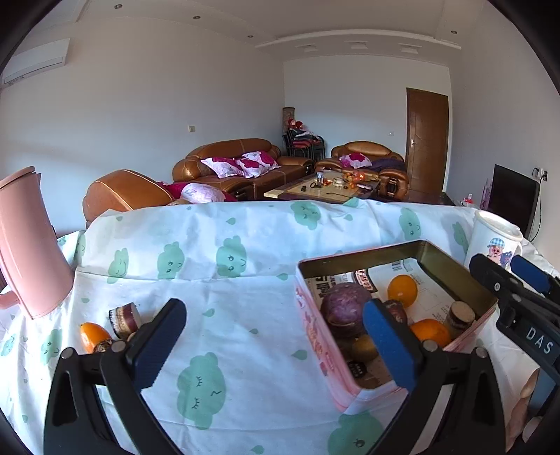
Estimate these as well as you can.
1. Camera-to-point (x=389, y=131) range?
The camera is 331 centimeters from point (x=389, y=131).
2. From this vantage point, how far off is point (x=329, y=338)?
Looks like 13 centimeters.
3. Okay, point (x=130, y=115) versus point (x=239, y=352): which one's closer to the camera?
Looks like point (x=239, y=352).
